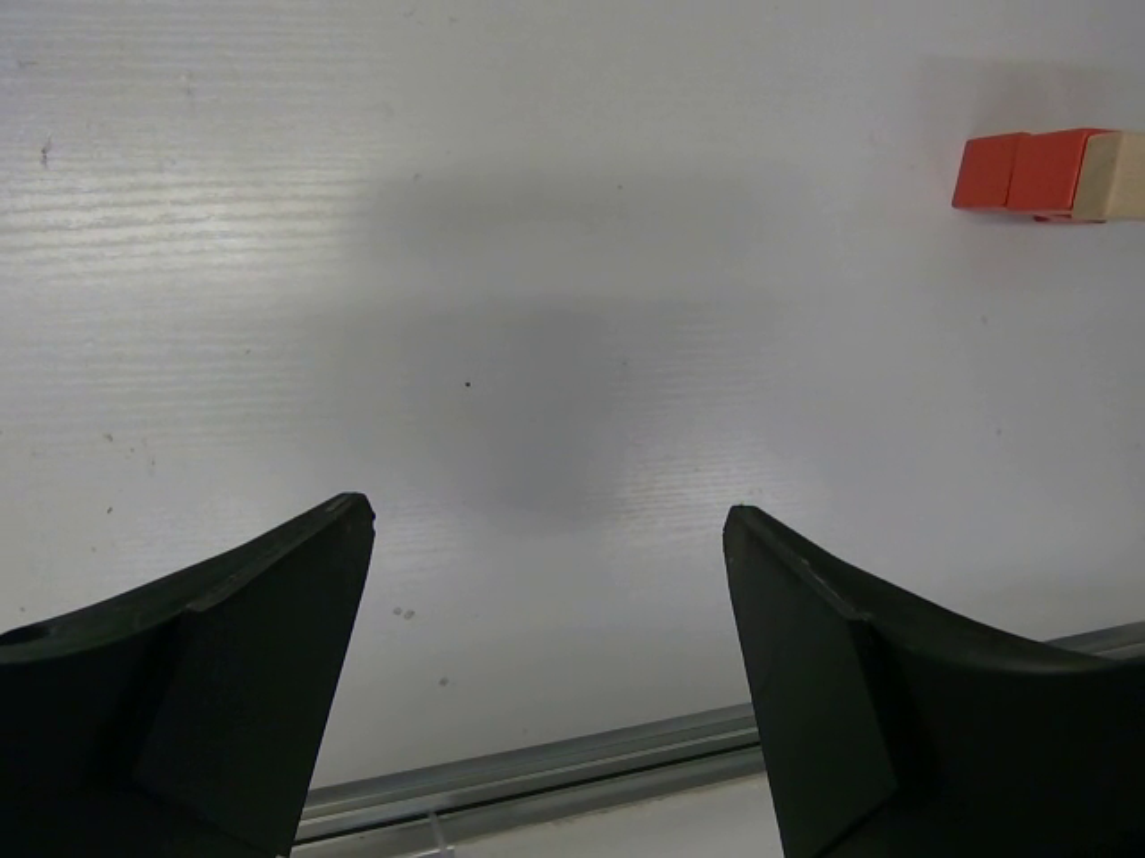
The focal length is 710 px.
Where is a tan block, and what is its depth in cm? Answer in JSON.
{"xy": [1111, 183], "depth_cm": 25.3}
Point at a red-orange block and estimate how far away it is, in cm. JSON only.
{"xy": [988, 156], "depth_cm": 30.2}
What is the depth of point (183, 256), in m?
0.24
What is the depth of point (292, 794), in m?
0.11
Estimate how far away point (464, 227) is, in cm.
26.6
